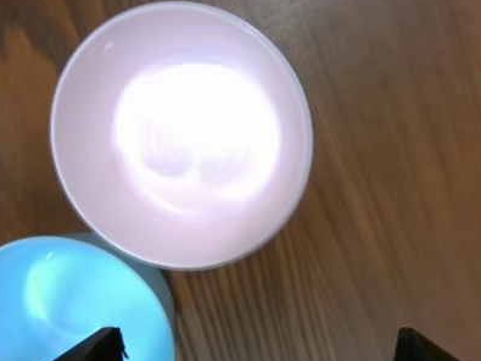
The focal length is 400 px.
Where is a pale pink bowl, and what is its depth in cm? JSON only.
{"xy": [183, 121], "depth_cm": 22.4}
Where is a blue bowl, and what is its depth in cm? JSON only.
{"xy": [48, 290], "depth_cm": 25.1}
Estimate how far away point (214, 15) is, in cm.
17.0
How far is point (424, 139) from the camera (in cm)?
22.3
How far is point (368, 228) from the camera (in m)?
0.236
